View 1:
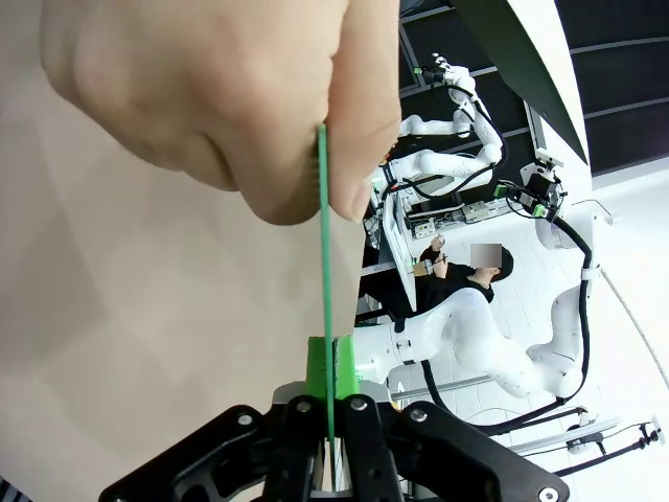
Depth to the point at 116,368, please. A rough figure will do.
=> about 204 mm
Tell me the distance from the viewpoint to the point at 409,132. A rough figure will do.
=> about 2523 mm
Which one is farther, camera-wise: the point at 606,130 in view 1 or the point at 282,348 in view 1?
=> the point at 606,130 in view 1
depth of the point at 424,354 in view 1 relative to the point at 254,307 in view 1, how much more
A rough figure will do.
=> about 491 mm
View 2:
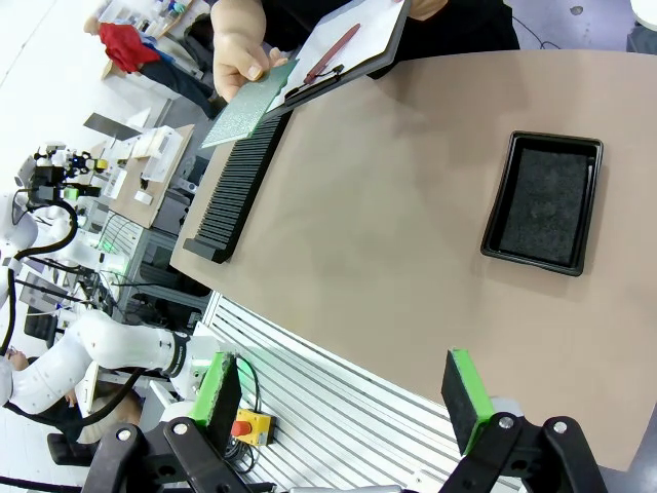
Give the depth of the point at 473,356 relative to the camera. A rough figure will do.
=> about 445 mm
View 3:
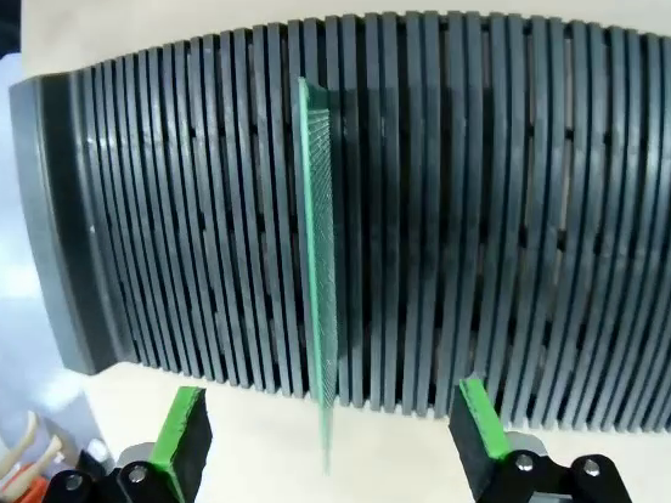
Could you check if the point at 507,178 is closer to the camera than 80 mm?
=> no
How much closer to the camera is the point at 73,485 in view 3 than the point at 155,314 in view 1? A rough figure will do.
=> 168 mm
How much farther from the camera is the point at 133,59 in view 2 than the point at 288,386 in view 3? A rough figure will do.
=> 2506 mm
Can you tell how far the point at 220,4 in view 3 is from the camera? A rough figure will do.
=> about 189 mm
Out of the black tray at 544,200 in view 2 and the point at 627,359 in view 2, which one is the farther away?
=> the black tray at 544,200 in view 2
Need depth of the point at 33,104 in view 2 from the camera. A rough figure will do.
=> about 3131 mm
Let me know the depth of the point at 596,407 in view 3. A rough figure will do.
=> about 180 mm
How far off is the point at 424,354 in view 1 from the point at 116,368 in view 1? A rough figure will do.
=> about 772 mm
